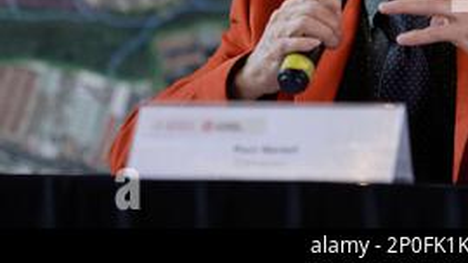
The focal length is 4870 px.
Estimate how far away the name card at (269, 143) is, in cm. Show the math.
Edge pixels: (131, 145), (410, 145)
Actual size ≈ 28.6 cm
Size in the image = 410 − 131 = 279 px
Depth = focal length × actual size / size in the image = 4870 × 28.6 / 279 = 499.2 cm
